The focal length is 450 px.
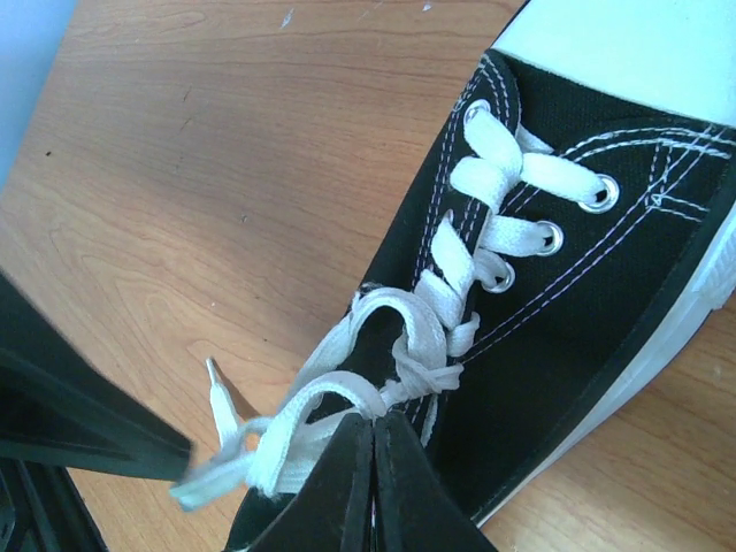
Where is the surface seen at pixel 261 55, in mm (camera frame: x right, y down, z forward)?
(-65, -133, 271)

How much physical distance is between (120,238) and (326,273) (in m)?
0.207

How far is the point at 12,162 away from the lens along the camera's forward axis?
567mm

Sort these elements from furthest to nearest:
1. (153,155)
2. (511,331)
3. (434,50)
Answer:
(153,155) > (434,50) > (511,331)

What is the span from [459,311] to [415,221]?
42mm

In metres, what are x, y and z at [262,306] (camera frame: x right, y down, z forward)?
(-0.052, 0.015, 0.221)

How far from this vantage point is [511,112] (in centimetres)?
11.8

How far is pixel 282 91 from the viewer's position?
0.825 ft

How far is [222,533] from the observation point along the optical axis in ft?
0.672

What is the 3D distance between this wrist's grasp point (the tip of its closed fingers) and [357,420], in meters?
0.014

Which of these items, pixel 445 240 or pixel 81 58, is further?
pixel 81 58

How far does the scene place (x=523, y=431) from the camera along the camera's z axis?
0.380 feet

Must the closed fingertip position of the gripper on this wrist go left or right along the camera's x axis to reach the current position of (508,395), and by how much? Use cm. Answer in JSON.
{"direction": "right", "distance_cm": 3.7}

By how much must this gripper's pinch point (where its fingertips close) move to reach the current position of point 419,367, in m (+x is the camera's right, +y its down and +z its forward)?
(0.010, -0.013, 0.006)

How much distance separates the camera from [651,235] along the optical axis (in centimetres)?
10.5

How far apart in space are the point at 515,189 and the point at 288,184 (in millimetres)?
140

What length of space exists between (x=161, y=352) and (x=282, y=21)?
209mm

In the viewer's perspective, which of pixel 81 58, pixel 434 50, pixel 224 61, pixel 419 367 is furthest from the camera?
pixel 81 58

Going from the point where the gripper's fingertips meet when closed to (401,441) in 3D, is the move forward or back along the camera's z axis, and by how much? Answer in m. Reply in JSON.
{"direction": "back", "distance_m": 0.020}

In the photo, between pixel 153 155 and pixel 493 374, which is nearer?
pixel 493 374

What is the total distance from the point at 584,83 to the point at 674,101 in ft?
0.068

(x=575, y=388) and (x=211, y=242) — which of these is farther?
(x=211, y=242)

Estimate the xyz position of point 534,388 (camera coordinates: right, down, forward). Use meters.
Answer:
(0.043, 0.029, 0.117)

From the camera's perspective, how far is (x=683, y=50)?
10.3cm

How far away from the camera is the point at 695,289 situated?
10.3 cm

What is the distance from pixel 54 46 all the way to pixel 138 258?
1.449 ft

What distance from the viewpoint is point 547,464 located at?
0.119m
